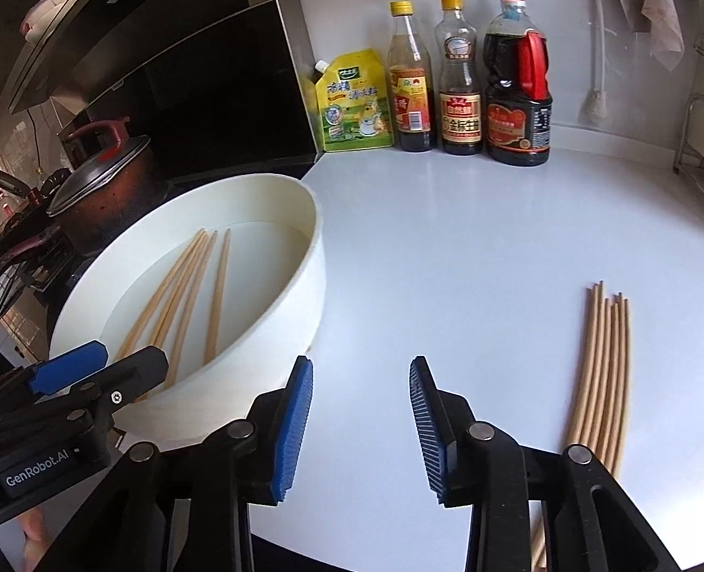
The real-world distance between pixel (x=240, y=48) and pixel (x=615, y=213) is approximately 23.7 in.
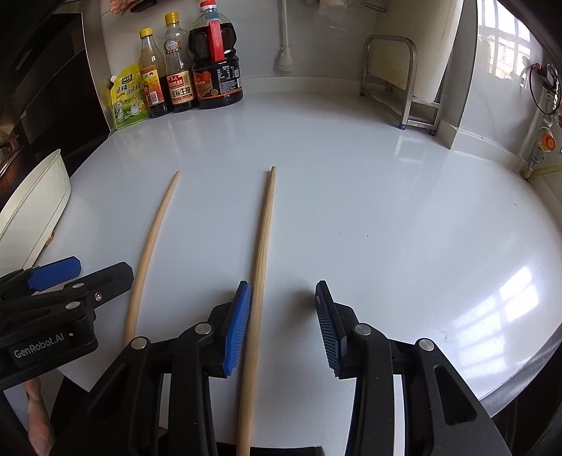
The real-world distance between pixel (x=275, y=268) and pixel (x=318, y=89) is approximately 18.8 in.
